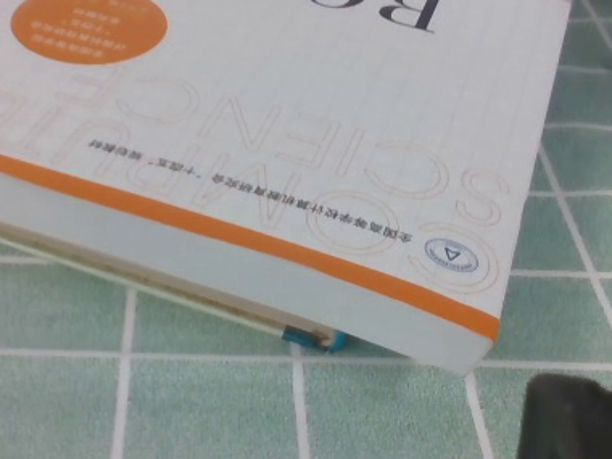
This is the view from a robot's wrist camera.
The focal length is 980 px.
Q: What depth would a depth sensor at the camera report for the book at (206, 102) (cm)? Round it.
A: 30 cm
Q: What's the spatial distance between the book at (206, 102) and point (427, 10) (cm)? Round it.
A: 10 cm
Q: Checking: how far is point (223, 329) from my camera right now (cm)? Round it.
A: 28 cm
Q: What's the 3D distance point (427, 23) to point (103, 13) (cm)? Round it.
A: 11 cm
Q: Distance of point (289, 377) from the lens (cm)? Round it.
A: 26 cm
Q: How far back is point (427, 10) relative to point (181, 89), as seen by the camera (cm)? Round it.
A: 5 cm
Q: Is point (301, 327) less than 40 cm out from the lens? True or false?
A: true
